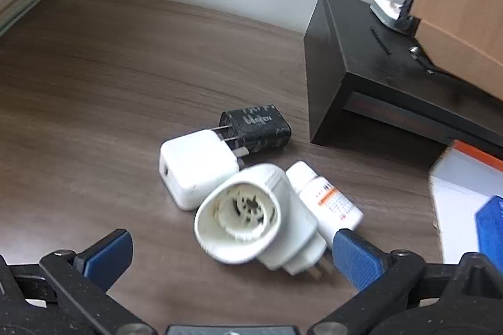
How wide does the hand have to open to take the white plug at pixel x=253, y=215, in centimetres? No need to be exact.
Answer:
It measures about 6 centimetres.
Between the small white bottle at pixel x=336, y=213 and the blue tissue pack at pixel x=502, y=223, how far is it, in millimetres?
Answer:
approx 174 millimetres
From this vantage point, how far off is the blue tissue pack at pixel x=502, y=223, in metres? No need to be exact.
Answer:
Looks like 0.22 metres.
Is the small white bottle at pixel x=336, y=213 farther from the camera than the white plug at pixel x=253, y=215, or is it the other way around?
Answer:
My answer is the small white bottle.
